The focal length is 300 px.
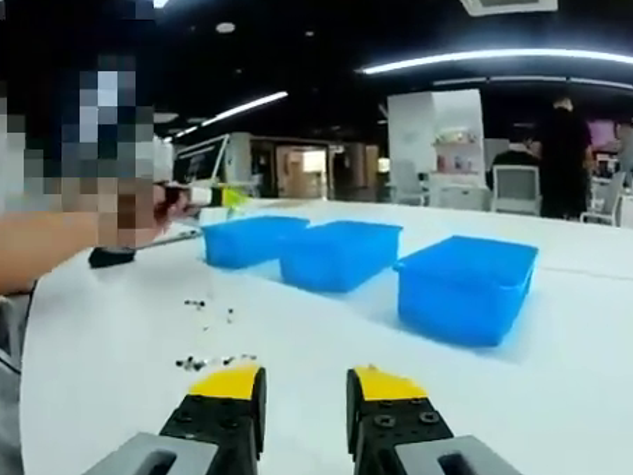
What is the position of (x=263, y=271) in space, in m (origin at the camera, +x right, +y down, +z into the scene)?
(-0.077, 0.050, 0.420)

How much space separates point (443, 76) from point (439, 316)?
15.835ft

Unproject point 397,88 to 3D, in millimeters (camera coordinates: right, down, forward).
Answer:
(1335, -2400, 4219)

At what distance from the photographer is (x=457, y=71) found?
11.831 feet

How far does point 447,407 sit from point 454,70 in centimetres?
476.5

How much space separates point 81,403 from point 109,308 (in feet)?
0.58

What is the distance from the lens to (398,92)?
4.22m

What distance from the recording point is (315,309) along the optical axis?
30.0cm

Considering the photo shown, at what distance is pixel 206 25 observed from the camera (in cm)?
241.8

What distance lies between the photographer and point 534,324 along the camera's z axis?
220mm

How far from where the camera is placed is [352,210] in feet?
3.42

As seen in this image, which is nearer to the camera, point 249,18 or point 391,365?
point 391,365

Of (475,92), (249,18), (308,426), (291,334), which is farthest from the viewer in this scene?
(475,92)

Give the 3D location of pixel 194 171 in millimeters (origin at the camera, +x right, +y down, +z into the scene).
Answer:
(-339, -185, 760)

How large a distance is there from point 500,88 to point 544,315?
4967mm

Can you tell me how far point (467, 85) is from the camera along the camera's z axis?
150.98 inches

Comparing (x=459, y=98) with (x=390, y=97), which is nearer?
(x=459, y=98)

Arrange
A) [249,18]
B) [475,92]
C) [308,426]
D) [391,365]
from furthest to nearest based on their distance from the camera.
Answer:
[475,92]
[249,18]
[391,365]
[308,426]

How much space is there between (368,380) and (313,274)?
0.26 meters

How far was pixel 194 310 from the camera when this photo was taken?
0.959ft

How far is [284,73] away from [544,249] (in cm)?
437.9

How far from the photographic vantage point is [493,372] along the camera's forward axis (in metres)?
0.17

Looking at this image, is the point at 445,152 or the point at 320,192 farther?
the point at 320,192
